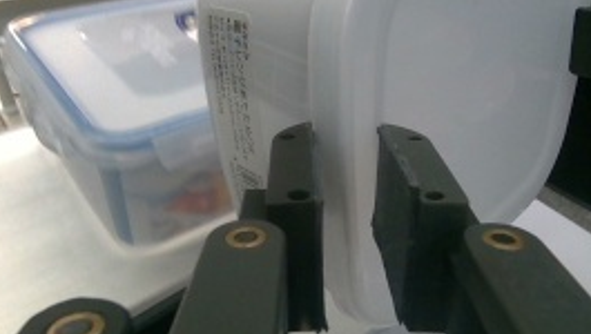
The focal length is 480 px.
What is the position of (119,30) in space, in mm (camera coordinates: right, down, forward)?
(-83, -65, 233)

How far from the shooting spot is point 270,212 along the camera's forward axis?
8.3 cm

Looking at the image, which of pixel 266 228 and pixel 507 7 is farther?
pixel 507 7

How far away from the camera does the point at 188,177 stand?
0.199m

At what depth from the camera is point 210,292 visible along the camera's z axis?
0.064 metres

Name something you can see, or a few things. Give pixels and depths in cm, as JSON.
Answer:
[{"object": "tub", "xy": [422, 56], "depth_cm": 14.7}, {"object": "blue-rimmed lid", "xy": [110, 99], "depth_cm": 18.9}]

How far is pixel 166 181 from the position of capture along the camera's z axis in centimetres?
19.5

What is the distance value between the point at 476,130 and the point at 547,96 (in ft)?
0.118

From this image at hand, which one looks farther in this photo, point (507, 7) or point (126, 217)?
point (126, 217)

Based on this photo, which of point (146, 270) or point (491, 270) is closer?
point (491, 270)

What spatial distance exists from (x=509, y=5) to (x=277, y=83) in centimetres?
8.3

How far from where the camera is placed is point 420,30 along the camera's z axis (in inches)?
5.47

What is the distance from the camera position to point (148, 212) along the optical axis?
201 mm

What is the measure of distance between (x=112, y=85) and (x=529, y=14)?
0.520 feet

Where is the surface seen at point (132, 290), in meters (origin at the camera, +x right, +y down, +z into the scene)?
(-0.067, 0.051, 0.200)

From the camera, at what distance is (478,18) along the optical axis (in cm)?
15.5

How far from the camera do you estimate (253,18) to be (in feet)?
0.482

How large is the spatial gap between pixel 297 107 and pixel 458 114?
6.3 cm
